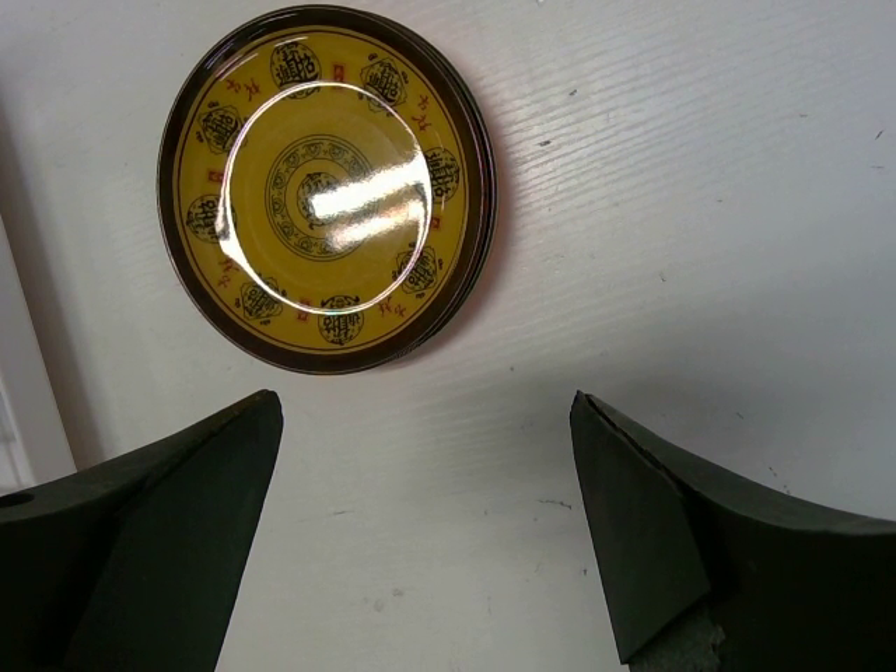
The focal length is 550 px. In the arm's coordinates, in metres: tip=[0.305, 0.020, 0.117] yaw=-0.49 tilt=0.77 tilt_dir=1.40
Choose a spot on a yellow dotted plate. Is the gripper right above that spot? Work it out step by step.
Yellow dotted plate: pixel (328, 202)
Spot straight below the gripper: (502, 344)
Error right in the image ≈ -0.078 m
Error up in the image ≈ 0.063 m
Image right, in the arm's axes = (cos(yaw), sin(yaw)) = (cos(-0.49), sin(-0.49)) = (0.882, -0.471)
Image up, in the arm's axes = (-sin(yaw), cos(yaw)) = (0.471, 0.882)
Move = error right × image right + error up × image up = -0.078 × (0.882, -0.471) + 0.063 × (0.471, 0.882) = (-0.039, 0.092) m
New position = tip + move = (0.305, 0.020) + (-0.039, 0.092) = (0.266, 0.112) m
Distance to move = √((-0.039)² + 0.092²) = 0.100 m
Lined up (within 0.02 m)? 0.100 ≥ 0.02, so no
